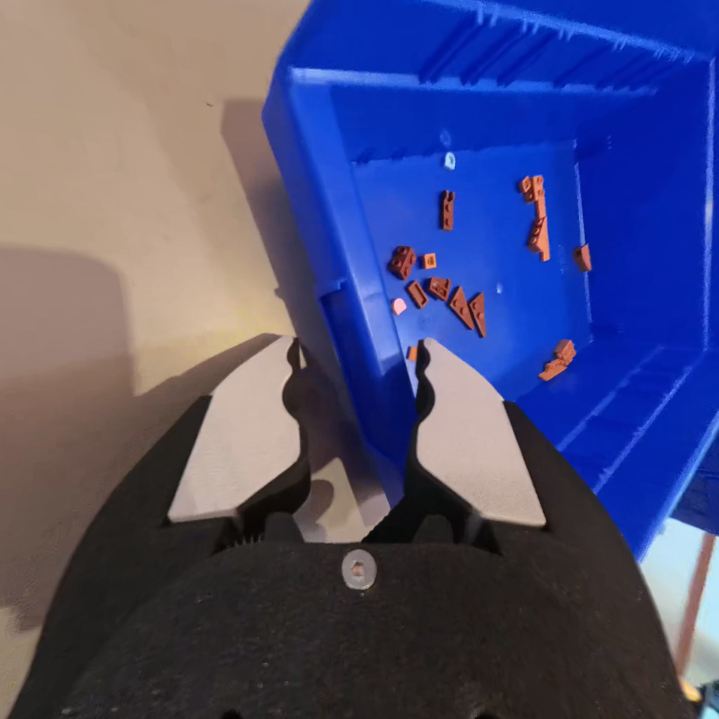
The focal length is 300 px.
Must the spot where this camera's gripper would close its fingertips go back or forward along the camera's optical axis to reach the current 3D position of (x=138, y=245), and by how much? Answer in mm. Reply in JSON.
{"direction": "back", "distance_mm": 31}

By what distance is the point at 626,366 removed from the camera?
24.6 centimetres

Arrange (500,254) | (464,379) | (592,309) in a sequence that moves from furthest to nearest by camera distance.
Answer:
(592,309) > (500,254) > (464,379)

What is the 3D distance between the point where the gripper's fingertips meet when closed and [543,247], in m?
0.19

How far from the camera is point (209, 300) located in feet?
0.42

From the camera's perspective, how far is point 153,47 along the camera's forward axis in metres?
0.11

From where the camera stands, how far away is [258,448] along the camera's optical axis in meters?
0.07

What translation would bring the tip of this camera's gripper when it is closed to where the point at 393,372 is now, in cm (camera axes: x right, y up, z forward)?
(1.4, -1.3, -2.7)

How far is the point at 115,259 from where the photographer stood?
0.11 metres

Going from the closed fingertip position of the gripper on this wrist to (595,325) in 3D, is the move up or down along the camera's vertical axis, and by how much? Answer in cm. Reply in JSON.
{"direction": "up", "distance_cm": 2.4}

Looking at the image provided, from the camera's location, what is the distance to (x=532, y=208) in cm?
23.5

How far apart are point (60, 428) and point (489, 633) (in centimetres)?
13.9

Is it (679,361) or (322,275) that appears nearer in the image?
(322,275)

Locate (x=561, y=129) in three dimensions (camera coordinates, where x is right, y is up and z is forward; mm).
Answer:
(147, 167, 219)

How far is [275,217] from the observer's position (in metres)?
0.14

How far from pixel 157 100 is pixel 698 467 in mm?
777

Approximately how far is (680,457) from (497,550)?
0.599 ft

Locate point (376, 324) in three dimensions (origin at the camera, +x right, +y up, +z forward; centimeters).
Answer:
(0.6, 1.3, 11.1)

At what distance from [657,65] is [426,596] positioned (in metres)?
0.29

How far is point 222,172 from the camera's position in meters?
0.13

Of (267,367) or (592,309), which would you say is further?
(592,309)

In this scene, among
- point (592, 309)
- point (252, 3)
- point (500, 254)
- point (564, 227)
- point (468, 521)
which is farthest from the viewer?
point (592, 309)

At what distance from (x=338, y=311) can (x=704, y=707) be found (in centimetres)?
348.0

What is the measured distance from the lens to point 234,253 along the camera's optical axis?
131mm

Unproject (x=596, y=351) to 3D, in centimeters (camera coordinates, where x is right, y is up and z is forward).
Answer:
(21.8, 0.7, 27.7)

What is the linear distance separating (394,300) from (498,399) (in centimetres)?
9.3

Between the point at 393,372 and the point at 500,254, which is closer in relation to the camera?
the point at 393,372
